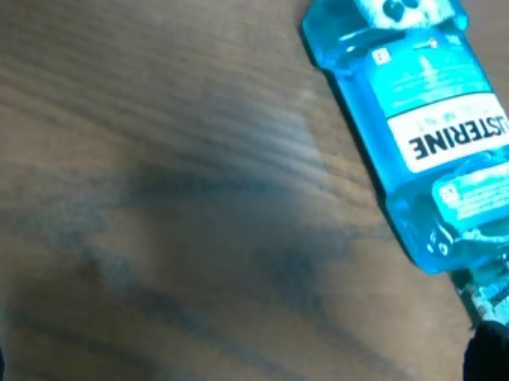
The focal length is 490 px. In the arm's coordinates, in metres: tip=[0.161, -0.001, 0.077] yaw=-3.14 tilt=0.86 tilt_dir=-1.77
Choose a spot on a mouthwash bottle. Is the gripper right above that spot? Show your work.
Mouthwash bottle: pixel (429, 130)
Going straight down, the gripper lands at: (169, 359)
Offset right in the picture ≈ 0.096 m
Offset up in the picture ≈ 0.087 m
Picture right, in the arm's axes = (cos(yaw), sin(yaw)) = (cos(-3.14), sin(-3.14)) = (-1.000, -0.002)
Picture up, in the arm's axes = (-sin(yaw), cos(yaw)) = (0.002, -1.000)
Move = offset right × picture right + offset up × picture up = 0.096 × (-1.000, -0.002) + 0.087 × (0.002, -1.000) = (-0.096, -0.087) m
Target = tip + move = (0.161, -0.001) + (-0.096, -0.087) = (0.065, -0.088) m
Distance to move = √((-0.096)² + (-0.087)²) = 0.130 m
Lined up (within 0.02 m)? 0.130 ≥ 0.02, so no
